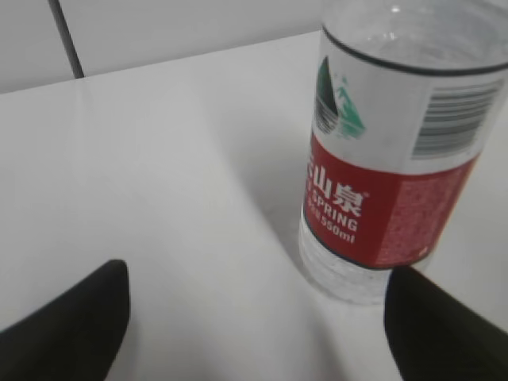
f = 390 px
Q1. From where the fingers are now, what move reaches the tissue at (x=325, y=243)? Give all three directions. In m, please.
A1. I can't find the tissue in this picture.

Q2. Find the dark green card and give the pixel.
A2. The camera can't see the dark green card from here.

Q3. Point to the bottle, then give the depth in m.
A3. (x=389, y=175), 0.125 m

